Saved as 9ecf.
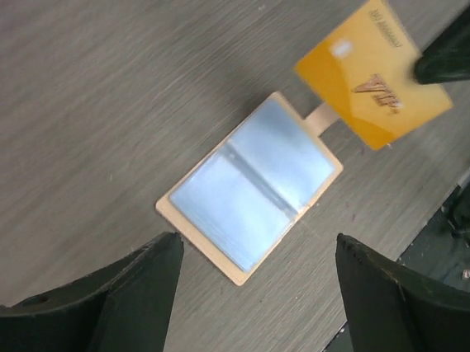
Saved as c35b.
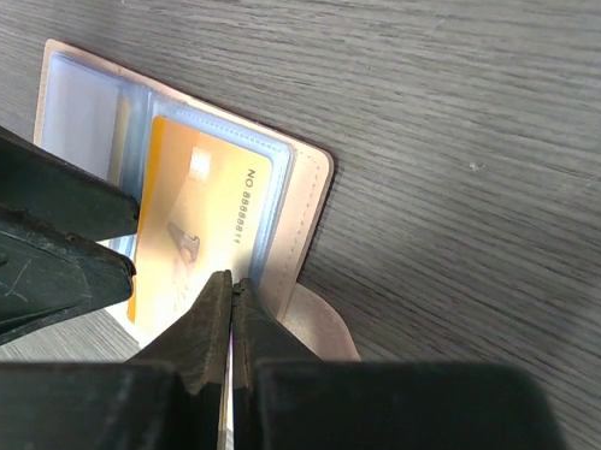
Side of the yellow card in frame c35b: left.
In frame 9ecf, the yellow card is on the right.
